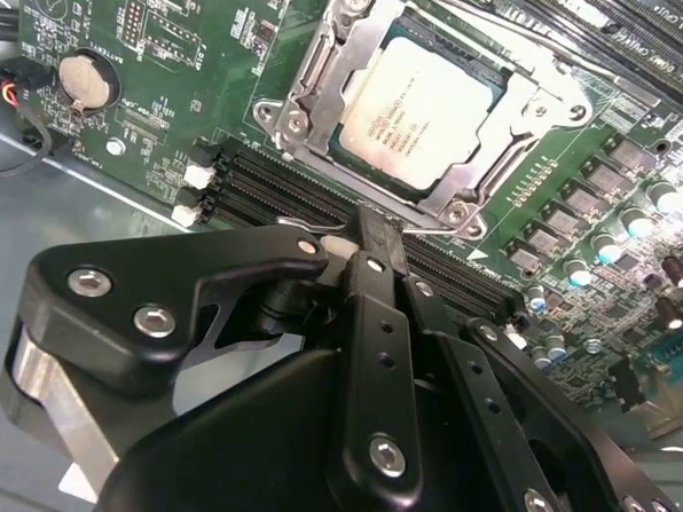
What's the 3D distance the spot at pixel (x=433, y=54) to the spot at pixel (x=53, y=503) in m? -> Approx. 0.167 m.
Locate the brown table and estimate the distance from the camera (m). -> No brown table in view.
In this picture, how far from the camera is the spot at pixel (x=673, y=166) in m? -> Approx. 0.158 m.
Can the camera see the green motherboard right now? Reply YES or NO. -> YES.
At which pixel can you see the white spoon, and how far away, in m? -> White spoon not found.
